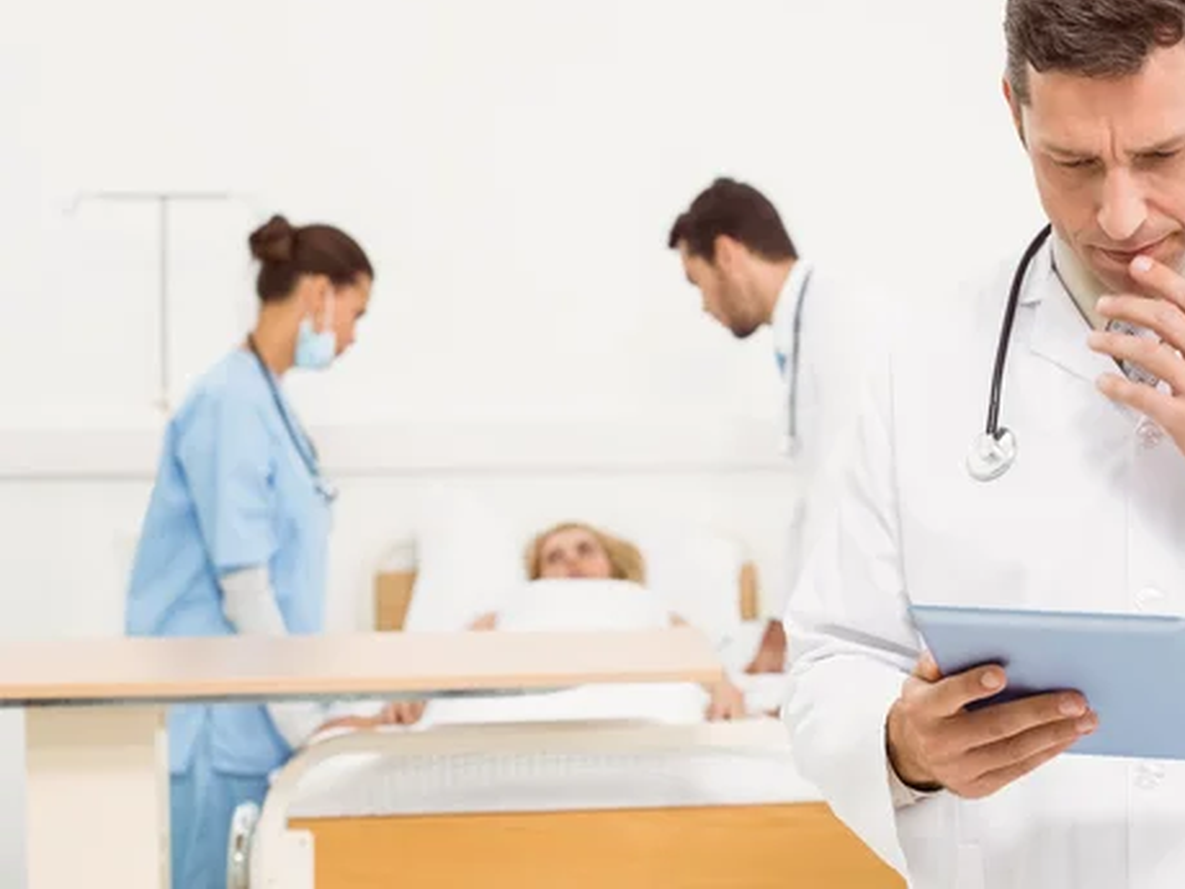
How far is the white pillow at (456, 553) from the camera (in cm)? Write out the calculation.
Endpoints: (460, 491), (460, 630)
True size ≈ 26.0 cm
Size in pixels = 630 - 491 = 139 px
Focal length ≈ 2010 px
Depth = focal length * true size / size in pixels = 2010 * 26.0 / 139 = 376.0 cm
